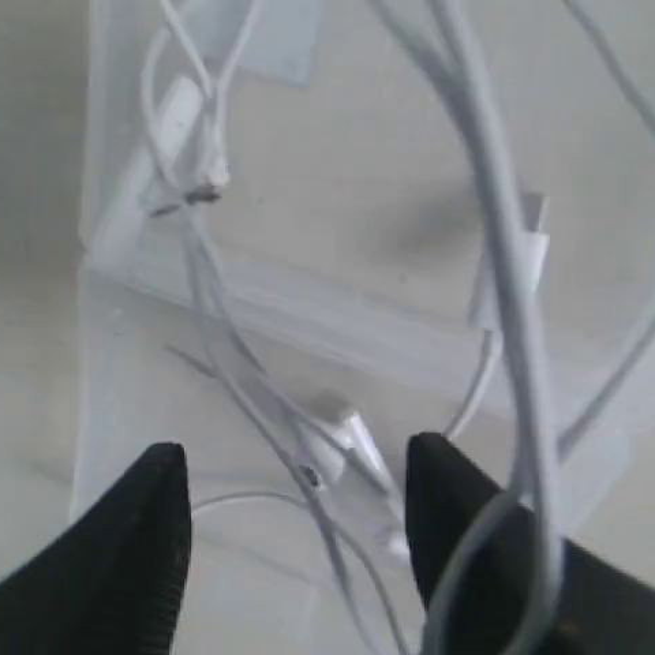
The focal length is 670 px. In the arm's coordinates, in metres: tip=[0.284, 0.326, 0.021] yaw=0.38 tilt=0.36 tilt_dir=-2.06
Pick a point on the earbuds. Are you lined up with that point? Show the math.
Earbuds: at (343, 430)
Spot straight below the gripper: (341, 355)
Error right in the picture ~ 0.003 m
Error up in the picture ~ -0.023 m
Picture right, in the arm's axes = (cos(yaw), sin(yaw)) = (cos(0.38), sin(0.38)) = (0.929, 0.371)
Picture up, in the arm's axes = (-sin(yaw), cos(yaw)) = (-0.371, 0.929)
Move = error right * picture right + error up * picture up = 0.003 * (0.929, 0.371) + (-0.023) * (-0.371, 0.929) = (0.011, -0.020) m
New position = tip + move = (0.284, 0.326) + (0.011, -0.020) = (0.295, 0.306) m
Distance to move = sqrt(0.011**2 + (-0.020)**2) = 0.023 m
Lined up (within 0.02 m)? 0.023 >= 0.02, so no
